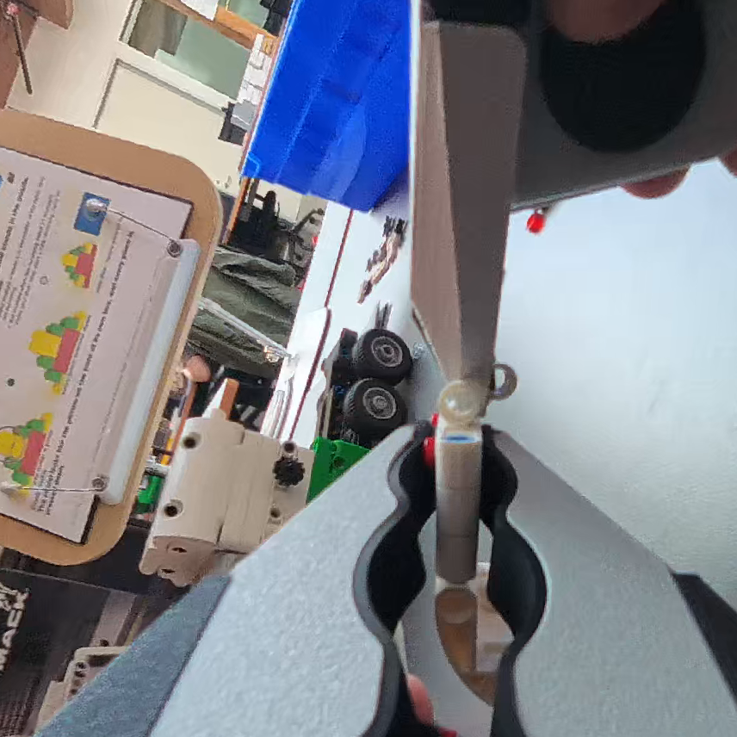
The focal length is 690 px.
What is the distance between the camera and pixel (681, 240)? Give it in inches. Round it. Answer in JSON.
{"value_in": 7}
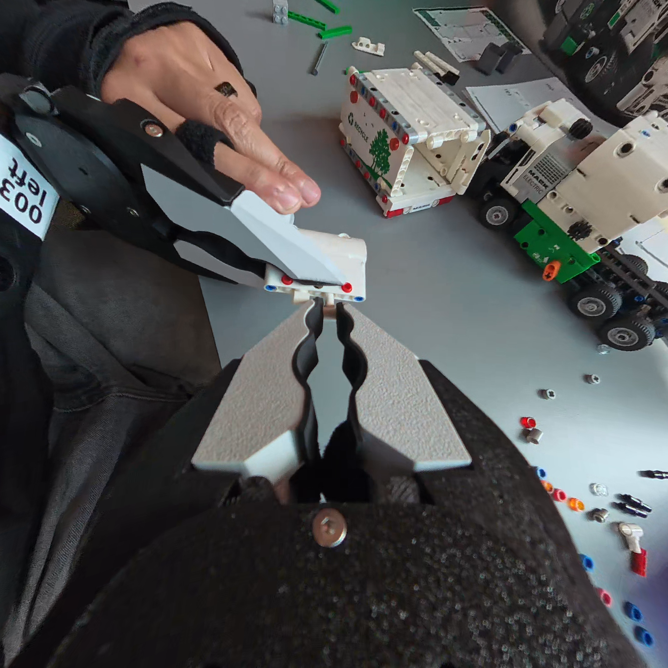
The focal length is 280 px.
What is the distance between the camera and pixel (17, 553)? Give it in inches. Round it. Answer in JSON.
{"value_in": 8}
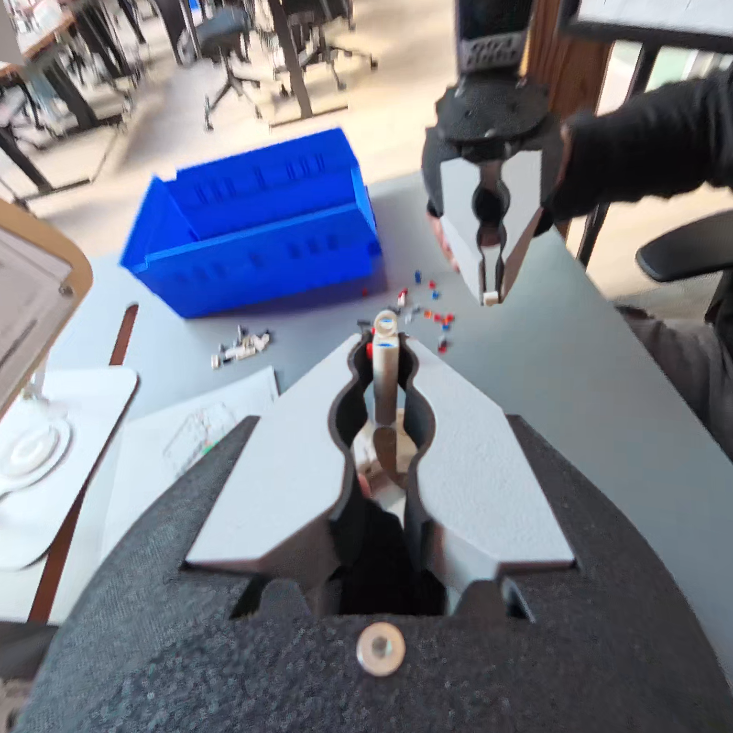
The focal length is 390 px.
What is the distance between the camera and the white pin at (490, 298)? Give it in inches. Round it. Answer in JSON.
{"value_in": 9}
